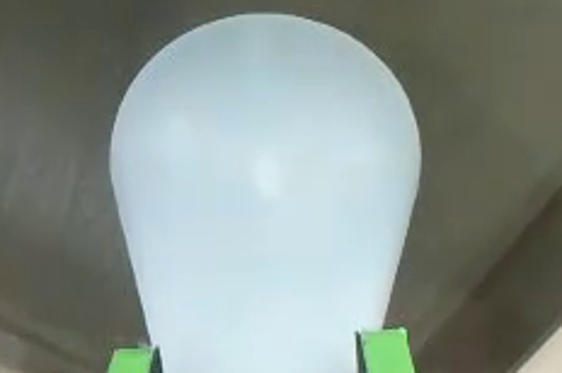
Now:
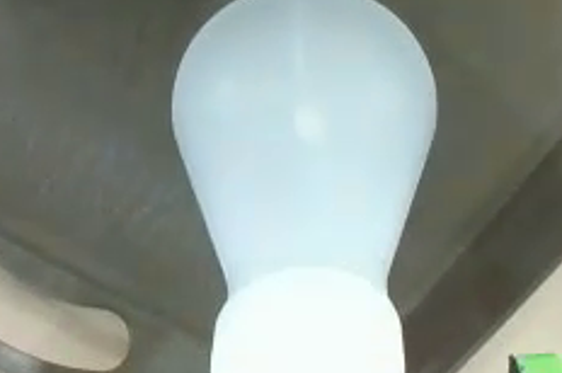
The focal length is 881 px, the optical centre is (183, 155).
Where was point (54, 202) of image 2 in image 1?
[7, 267]
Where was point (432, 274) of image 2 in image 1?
[420, 331]
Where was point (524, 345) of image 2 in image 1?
out of view
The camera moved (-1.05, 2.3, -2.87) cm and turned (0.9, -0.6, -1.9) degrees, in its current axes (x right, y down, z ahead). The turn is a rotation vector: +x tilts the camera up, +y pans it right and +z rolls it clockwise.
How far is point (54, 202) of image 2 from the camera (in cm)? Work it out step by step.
Same point in image 1: (7, 267)
Lens distortion: small
Corrected for the turn = (7, 267) rotated by (-0.9, 0.6, 1.9) degrees = (12, 275)
Shift in y = 275 − 202 = 73 px
Pixels from centre = 275 − 155 = 120 px
Depth = (focal length × move down − pixels from centre × move ahead) ÷ shift = (881 × 2.3 − 120 × (-2.87)) ÷ 73 = (2026.3 − (-344.4)) ÷ 73 = 2370.7 ÷ 73 = 32.5 cm
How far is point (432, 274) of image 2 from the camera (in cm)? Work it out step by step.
Same point in image 1: (420, 331)
Lens distortion: too large to triangulate
Depth by eye ≈ 31.6 cm
